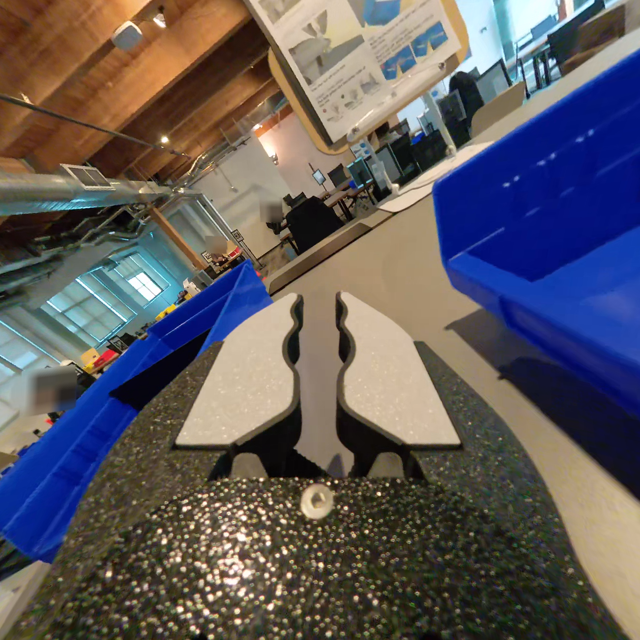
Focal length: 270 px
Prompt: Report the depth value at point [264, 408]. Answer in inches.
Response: 2.8

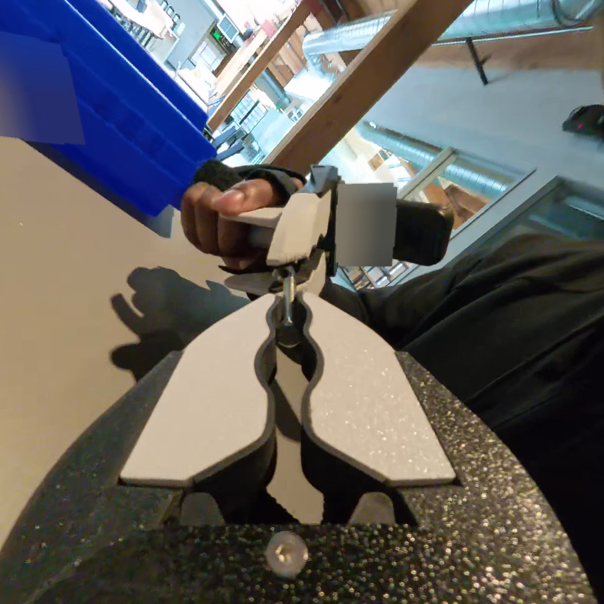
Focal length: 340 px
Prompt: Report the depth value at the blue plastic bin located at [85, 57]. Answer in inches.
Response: 11.0

